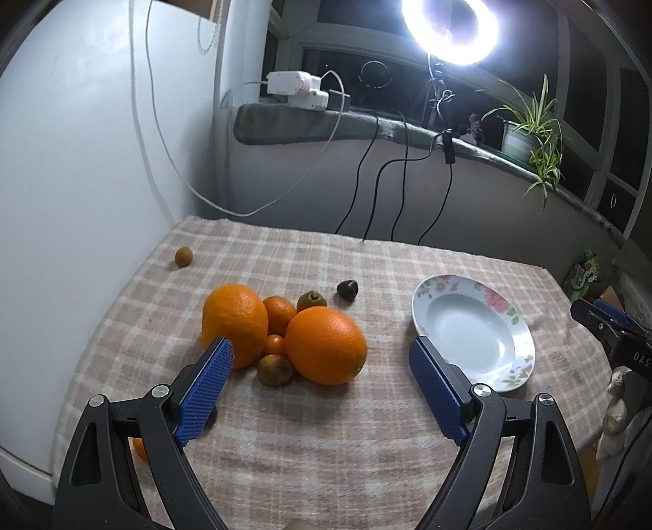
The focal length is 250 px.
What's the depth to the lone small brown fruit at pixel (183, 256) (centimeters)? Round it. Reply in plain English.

Measured from the camera, the lone small brown fruit at pixel (183, 256) is 30 cm away.

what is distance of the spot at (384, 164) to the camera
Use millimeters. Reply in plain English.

The camera sees the spot at (384, 164) at a depth of 470 mm.

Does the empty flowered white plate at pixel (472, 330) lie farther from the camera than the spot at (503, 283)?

No

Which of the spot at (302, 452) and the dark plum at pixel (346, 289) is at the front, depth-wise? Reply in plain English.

Between the spot at (302, 452) and the dark plum at pixel (346, 289), the lens is nearest to the spot at (302, 452).

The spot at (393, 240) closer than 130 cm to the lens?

Yes

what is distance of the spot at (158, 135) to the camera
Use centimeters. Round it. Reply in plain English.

The camera is separated from the spot at (158, 135) by 27 cm.

